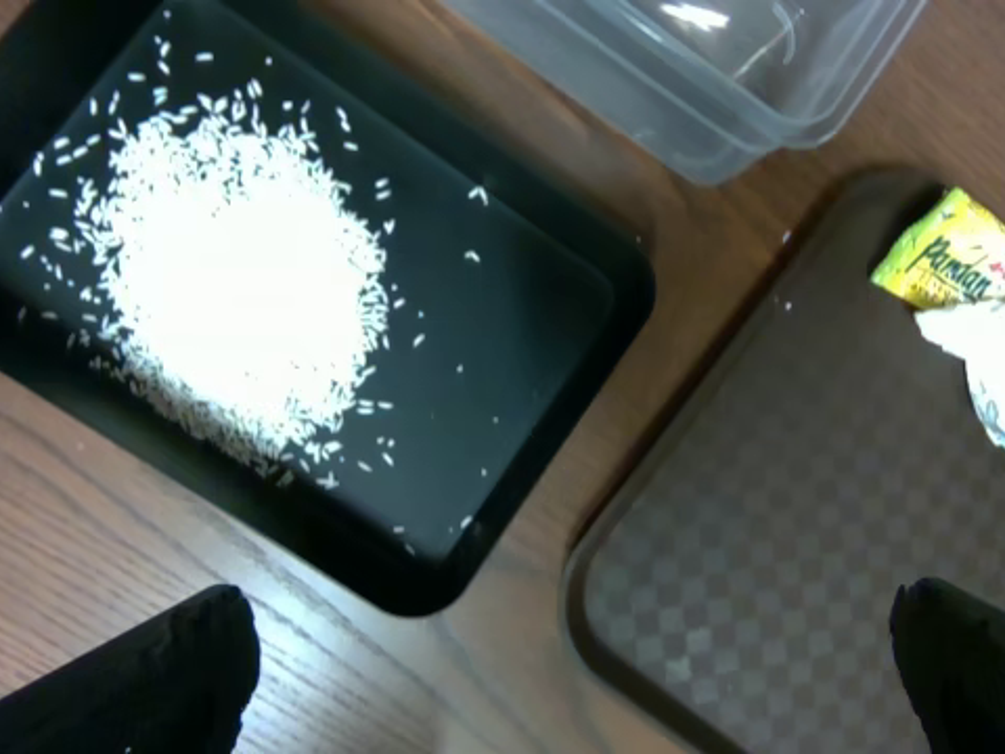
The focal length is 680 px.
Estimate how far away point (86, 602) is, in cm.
29.7
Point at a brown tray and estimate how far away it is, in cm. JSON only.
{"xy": [823, 489], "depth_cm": 34.0}
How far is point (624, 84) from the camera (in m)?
0.292
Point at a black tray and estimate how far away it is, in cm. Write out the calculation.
Location: (530, 315)
Opposite edges: (136, 454), (386, 64)
Size in the image = sqrt((386 - 136)^2 + (454 - 64)^2) = 463 px
Real size: about 20.7 cm
Distance = focal length * real size / size in the image = 680 * 20.7 / 463 = 30.4 cm
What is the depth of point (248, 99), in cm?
30.9
